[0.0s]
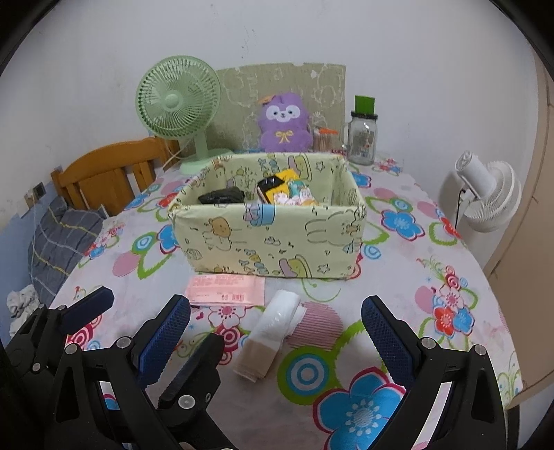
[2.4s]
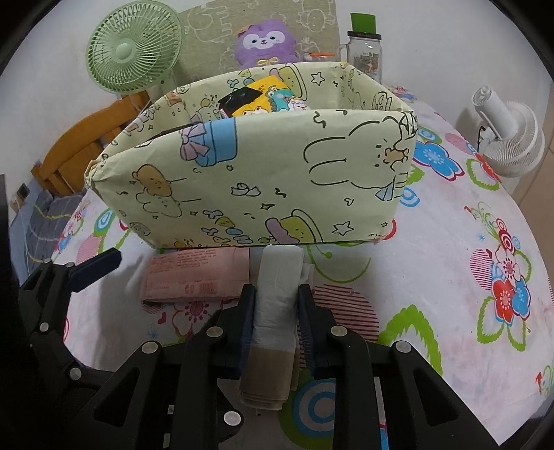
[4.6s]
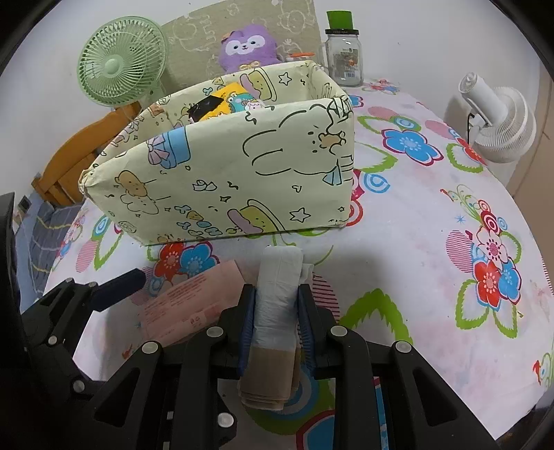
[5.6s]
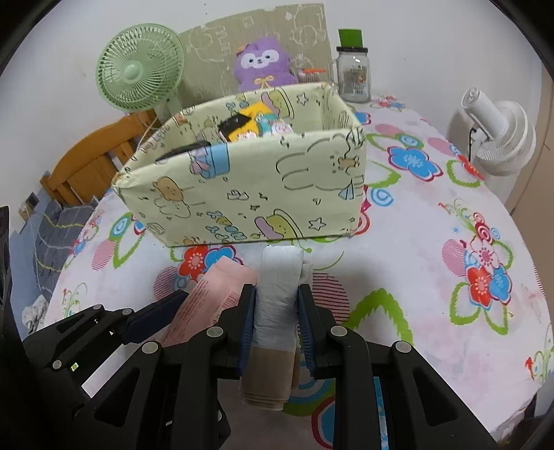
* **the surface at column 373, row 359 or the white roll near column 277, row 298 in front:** the surface at column 373, row 359
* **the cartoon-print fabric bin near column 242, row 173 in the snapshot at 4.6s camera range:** 11.0 centimetres
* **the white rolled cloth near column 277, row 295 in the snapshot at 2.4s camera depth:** 11.5 centimetres
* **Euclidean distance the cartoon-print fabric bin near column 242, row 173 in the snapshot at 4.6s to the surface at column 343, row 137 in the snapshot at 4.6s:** 5.6 centimetres
